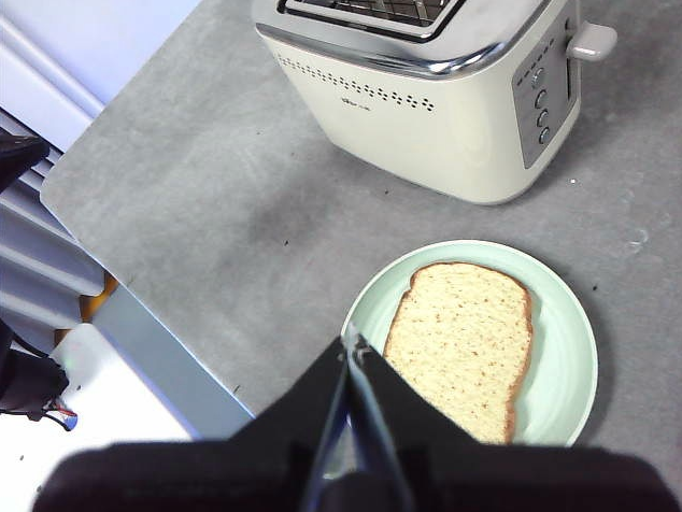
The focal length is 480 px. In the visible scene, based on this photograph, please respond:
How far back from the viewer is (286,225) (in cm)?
54.0

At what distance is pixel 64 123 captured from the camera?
1367 millimetres

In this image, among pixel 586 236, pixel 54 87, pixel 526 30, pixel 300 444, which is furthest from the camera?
pixel 54 87

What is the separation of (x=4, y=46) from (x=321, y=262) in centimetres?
117.5

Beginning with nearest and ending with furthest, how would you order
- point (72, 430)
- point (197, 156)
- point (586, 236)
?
point (586, 236)
point (72, 430)
point (197, 156)

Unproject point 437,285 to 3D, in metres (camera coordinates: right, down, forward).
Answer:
(0.083, 0.025, 0.414)

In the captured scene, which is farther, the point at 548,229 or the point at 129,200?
the point at 129,200

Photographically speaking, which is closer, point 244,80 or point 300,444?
point 300,444

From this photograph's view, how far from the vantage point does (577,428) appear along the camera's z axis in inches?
12.69

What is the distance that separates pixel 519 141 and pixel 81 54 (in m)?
1.33

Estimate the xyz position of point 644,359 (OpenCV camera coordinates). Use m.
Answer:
(0.219, 0.075, 0.347)

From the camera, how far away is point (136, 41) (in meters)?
1.37

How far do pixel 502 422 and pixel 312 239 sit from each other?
0.863ft

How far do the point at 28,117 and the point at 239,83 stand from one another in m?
0.92

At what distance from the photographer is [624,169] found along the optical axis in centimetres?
41.5

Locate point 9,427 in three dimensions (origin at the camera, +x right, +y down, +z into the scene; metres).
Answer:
(-0.383, 0.199, 0.568)

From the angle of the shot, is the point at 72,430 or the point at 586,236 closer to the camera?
the point at 586,236

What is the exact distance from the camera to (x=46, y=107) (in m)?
1.31

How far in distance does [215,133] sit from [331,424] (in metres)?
0.62

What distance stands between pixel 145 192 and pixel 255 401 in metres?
0.35

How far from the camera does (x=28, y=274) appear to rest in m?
1.61

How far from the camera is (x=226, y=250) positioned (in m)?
0.56

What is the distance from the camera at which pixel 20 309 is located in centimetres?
155.5
